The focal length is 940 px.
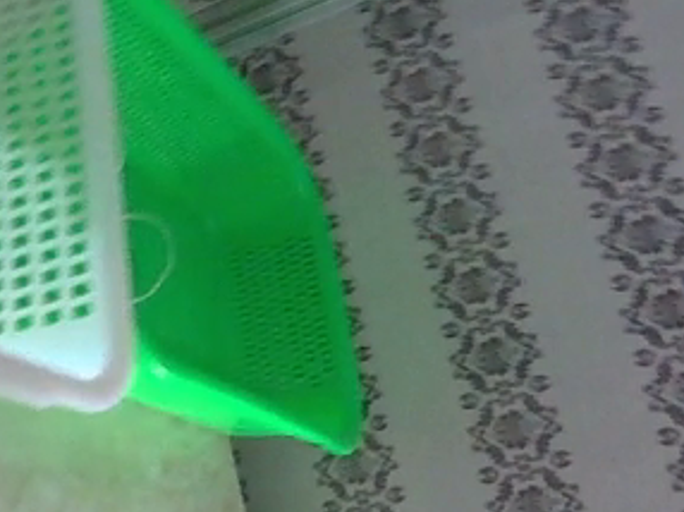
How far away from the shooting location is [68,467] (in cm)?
51.2

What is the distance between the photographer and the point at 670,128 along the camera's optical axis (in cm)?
75.6

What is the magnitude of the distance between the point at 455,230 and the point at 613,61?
0.18 metres

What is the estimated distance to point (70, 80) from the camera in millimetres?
458

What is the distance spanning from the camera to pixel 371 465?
2.548 ft

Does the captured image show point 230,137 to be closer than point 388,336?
Yes

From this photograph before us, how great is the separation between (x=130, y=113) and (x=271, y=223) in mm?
183

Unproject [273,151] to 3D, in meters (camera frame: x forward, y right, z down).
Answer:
(0.762, -0.056, -0.083)

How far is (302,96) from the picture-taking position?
861 millimetres

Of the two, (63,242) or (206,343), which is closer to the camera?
(63,242)

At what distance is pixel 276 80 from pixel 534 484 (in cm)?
41.8

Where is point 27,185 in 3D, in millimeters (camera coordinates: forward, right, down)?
(436, -149, -34)

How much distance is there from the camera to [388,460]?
77.3 cm

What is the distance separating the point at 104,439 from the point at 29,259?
0.577ft

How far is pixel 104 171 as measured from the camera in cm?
43.8

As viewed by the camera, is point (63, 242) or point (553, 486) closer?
point (63, 242)

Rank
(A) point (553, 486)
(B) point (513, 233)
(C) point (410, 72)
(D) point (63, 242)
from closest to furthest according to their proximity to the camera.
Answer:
(D) point (63, 242), (A) point (553, 486), (B) point (513, 233), (C) point (410, 72)

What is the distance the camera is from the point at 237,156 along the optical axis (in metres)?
0.75

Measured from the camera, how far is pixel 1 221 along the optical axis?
0.43m

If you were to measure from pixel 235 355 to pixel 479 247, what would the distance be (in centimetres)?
21.6

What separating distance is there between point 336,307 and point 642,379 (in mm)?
237

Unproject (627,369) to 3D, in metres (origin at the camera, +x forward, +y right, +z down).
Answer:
(0.733, 0.212, 0.086)

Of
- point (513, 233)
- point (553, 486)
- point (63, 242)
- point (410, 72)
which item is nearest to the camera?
point (63, 242)
